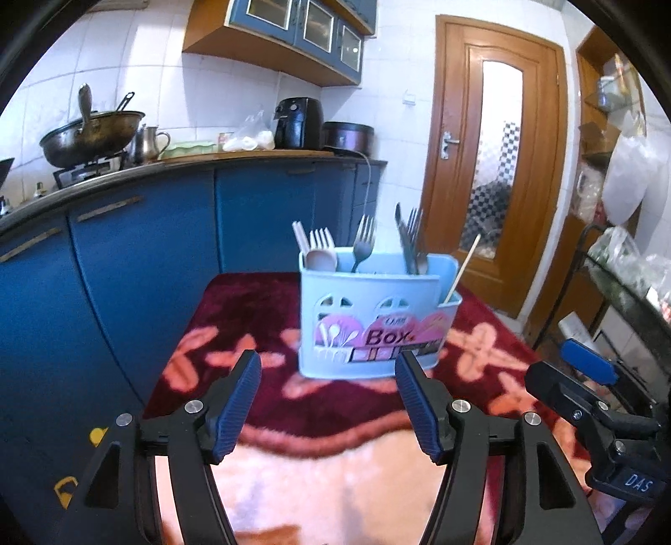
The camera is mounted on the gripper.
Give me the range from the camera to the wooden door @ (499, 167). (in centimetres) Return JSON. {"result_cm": 117.0}
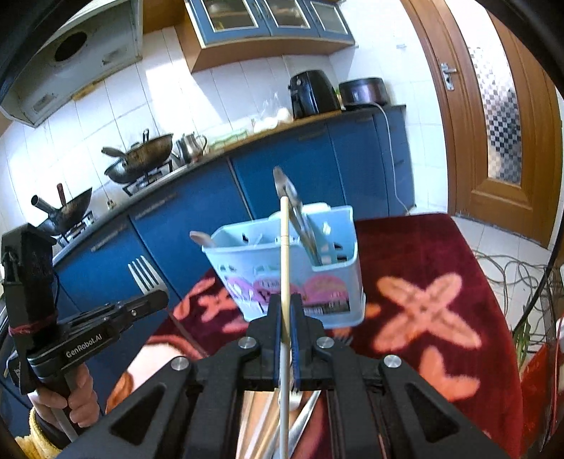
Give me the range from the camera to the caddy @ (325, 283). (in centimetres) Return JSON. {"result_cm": 23.2}
